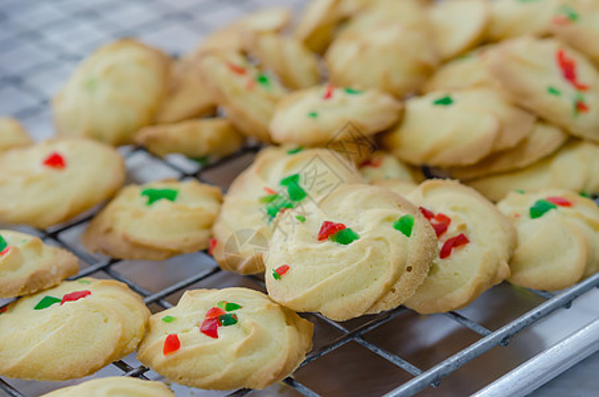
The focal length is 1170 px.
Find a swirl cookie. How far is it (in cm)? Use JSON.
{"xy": [225, 340], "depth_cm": 32.4}
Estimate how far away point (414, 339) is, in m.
0.366
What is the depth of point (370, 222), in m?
0.339
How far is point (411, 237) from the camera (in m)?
0.335
